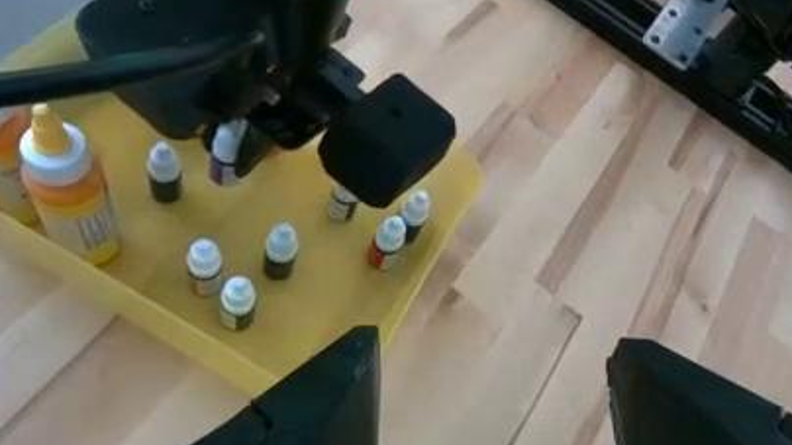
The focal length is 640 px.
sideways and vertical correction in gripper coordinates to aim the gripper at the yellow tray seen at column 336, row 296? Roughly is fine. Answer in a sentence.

The gripper should go 8 centimeters left and 11 centimeters down.

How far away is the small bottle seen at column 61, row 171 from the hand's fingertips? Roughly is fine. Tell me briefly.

26 centimeters from the fingertips.

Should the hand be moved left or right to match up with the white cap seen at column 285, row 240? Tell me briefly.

Left, judging by the image.

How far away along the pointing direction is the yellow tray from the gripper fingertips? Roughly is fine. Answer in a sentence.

It's 27 centimeters.

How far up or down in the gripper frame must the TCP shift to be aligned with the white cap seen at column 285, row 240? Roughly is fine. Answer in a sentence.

In the gripper's frame, the vertical correction needed to align with the white cap seen at column 285, row 240 is 6 centimeters down.

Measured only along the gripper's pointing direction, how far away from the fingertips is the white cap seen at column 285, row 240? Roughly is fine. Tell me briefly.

Looks like 24 centimeters.

